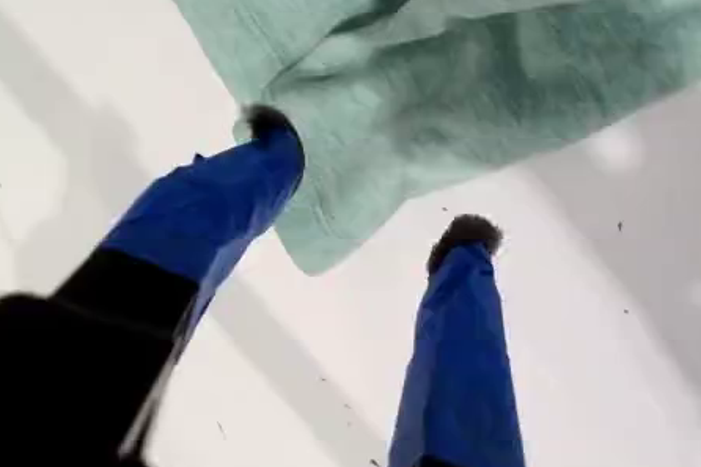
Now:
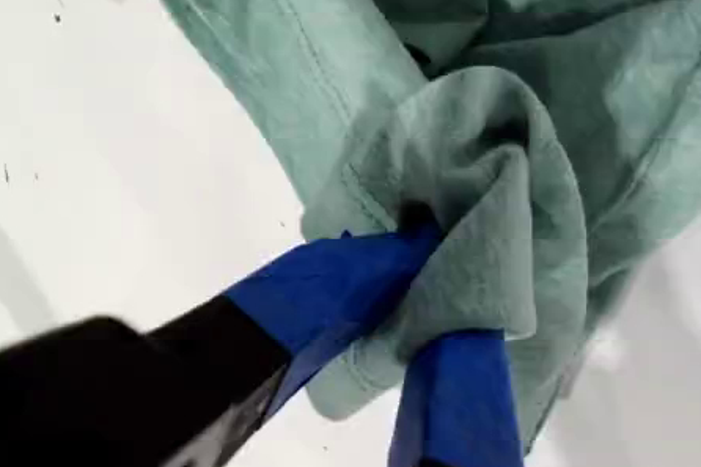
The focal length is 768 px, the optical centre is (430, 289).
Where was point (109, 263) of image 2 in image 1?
[107, 7]
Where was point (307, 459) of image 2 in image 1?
[406, 233]
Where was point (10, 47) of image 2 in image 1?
out of view
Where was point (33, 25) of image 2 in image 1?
out of view
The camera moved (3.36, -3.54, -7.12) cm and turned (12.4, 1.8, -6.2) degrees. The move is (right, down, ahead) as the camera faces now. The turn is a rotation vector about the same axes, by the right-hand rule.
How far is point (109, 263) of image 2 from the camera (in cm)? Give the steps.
Match in image 1: (107, 7)
Lens distortion: small
Without the rotation = (107, 7) rotated by (-12.4, -1.8, 6.2) degrees = (120, 149)
Disparity in y = 149 - 263 = -114 px
Pixels from centre = 149 - 289 = -140 px
Depth = (focal length * move down - pixels from centre * move ahead) / disparity = (768 * (-3.54) - (-140) * (-7.12)) / (-114) = (-2718.72 - 996.8) / (-114) = -3715.52 / (-114) = 32.6 cm
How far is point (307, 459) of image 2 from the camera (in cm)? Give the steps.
Match in image 1: (406, 233)
Lens distortion: small
Without the rotation = (406, 233) rotated by (-12.4, -1.8, 6.2) degrees = (379, 396)
Disparity in x = 379 - 307 = 72 px
Pixels from centre = 379 - 430 = -51 px
Depth = (focal length * move right - pixels from centre * move ahead) / disparity = (768 * 3.36 - (-51) * (-7.12)) / 72 = (2580.48 - 363.12) / 72 = 2217.36 / 72 = 30.8 cm
